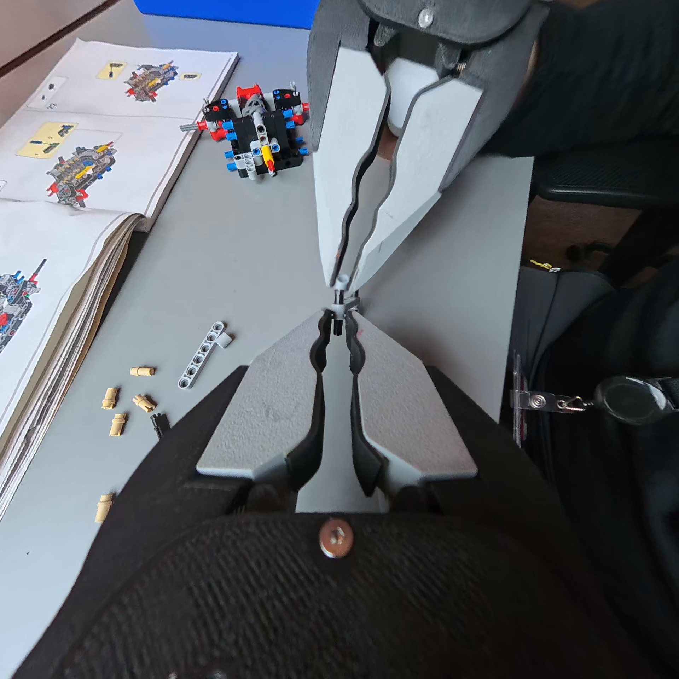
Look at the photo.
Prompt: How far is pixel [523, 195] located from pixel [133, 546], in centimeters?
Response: about 30.7 cm

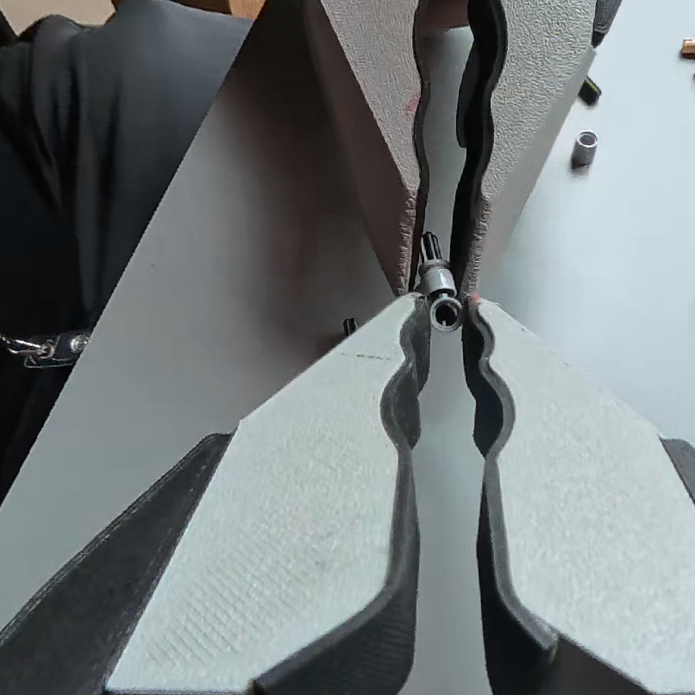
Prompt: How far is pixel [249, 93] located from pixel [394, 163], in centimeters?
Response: about 11.9 cm

